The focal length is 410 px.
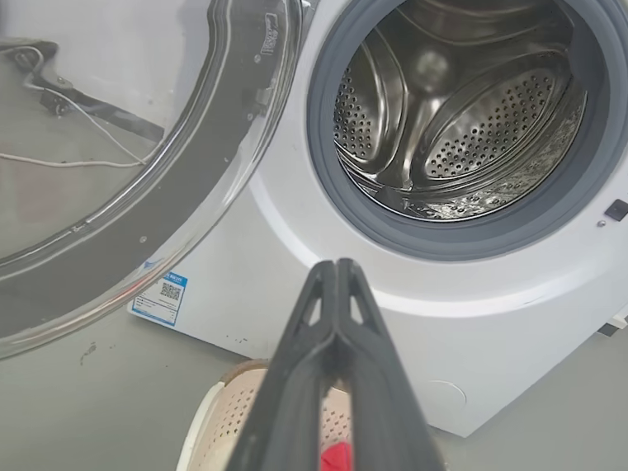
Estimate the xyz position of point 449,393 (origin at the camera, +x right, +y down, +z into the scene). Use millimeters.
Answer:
(216, 253, 626)

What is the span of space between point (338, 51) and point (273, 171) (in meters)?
0.154

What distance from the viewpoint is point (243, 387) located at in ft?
1.705

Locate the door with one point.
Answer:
(216, 152)

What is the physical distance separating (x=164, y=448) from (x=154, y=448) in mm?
12

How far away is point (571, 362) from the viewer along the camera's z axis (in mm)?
1037

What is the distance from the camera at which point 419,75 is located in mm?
765

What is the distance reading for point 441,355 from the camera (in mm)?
583

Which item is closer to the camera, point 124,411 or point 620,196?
point 620,196

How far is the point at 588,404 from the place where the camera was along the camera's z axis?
926 millimetres

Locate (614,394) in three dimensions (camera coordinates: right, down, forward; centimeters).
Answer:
(80.1, 42.6, 99.4)

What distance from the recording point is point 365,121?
81.6 cm

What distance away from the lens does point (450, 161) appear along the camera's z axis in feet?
2.697

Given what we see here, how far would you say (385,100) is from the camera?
31.14 inches

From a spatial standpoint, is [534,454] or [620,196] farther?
[534,454]

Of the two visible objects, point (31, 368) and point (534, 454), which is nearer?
point (31, 368)

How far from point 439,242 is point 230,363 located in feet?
1.282

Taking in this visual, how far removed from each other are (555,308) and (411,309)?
189mm
